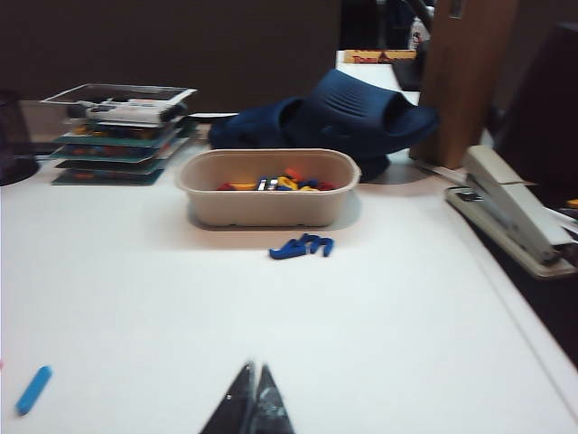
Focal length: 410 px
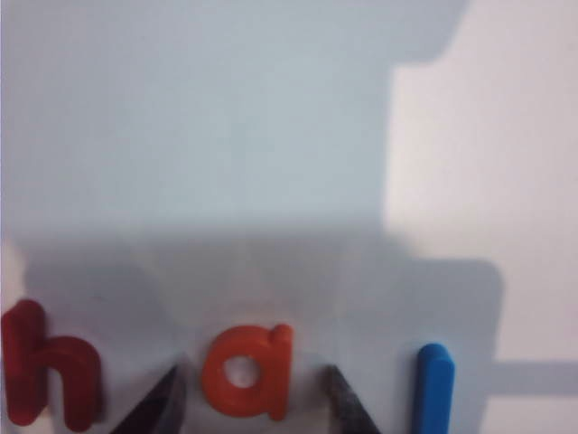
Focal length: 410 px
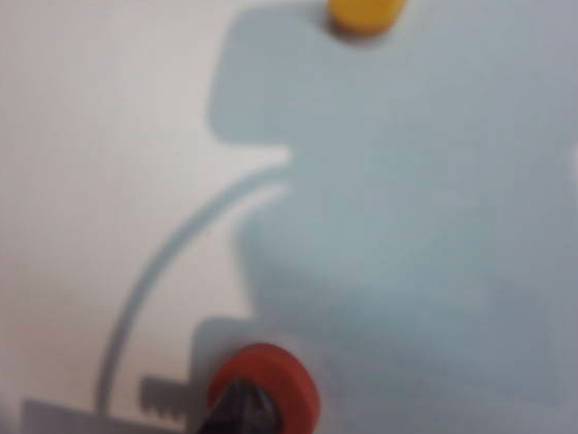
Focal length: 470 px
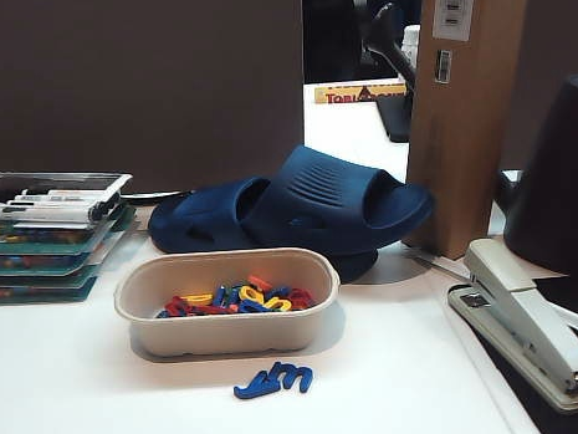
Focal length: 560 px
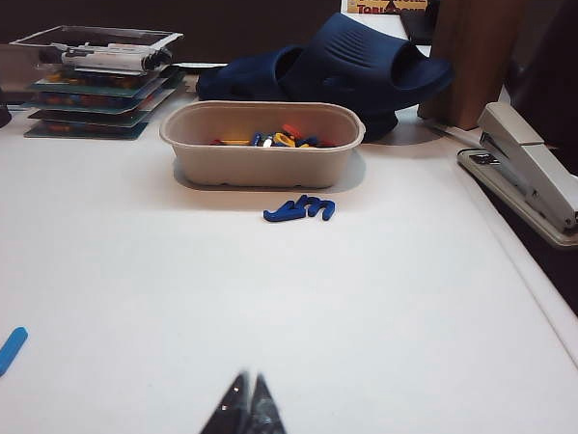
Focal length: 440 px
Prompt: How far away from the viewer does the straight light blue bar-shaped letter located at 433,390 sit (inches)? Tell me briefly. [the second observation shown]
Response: Approximately 3.8 inches.

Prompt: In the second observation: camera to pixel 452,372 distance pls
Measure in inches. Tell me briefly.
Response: Pixel 452,372 sits about 3.8 inches away.

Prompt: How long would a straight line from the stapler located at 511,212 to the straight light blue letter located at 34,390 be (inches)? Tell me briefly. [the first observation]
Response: I'd say 15.7 inches.

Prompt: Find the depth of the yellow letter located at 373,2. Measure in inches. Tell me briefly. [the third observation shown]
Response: Its depth is about 3.2 inches.

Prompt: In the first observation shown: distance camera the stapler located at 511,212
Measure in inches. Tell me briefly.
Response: Maybe 15.0 inches.

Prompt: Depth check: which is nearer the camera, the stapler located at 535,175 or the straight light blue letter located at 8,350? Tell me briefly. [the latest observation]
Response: I'd say the straight light blue letter.

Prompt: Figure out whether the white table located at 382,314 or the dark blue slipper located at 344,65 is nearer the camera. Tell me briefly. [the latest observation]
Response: The white table, by the look of it.

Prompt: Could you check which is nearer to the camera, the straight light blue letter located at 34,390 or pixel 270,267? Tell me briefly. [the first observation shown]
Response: The closer one is the straight light blue letter located at 34,390.

